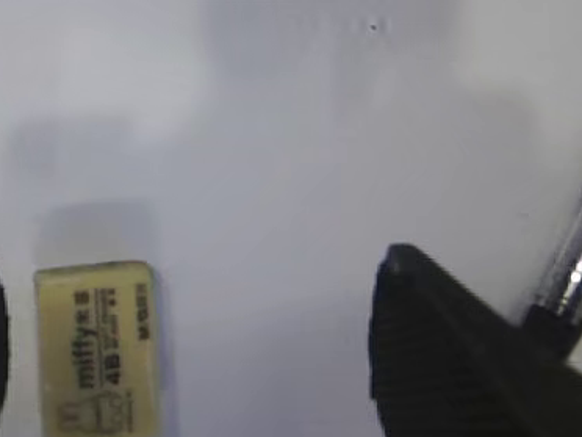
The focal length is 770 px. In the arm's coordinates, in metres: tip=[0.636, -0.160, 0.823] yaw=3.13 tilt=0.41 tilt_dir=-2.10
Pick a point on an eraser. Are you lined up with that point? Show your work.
Eraser: at (97, 353)
Spot straight below the gripper: (144, 219)
Gap right in the picture: about -0.011 m
Gap up in the picture: about -0.021 m
Picture right, in the arm's axes = (cos(yaw), sin(yaw)) = (cos(3.13), sin(3.13)) = (-1.000, 0.012)
Picture up, in the arm's axes = (-sin(yaw), cos(yaw)) = (-0.012, -1.000)
Move = gap right * picture right + gap up * picture up = -0.011 * (-1.000, 0.012) + (-0.021) * (-0.012, -1.000) = (0.011, 0.021) m
Target = tip + move = (0.636, -0.160) + (0.011, 0.021) = (0.647, -0.139) m
Distance to move = sqrt(0.011^2 + 0.021^2) = 0.024 m
Lined up (within 0.02 m)? 0.024 >= 0.02, so no
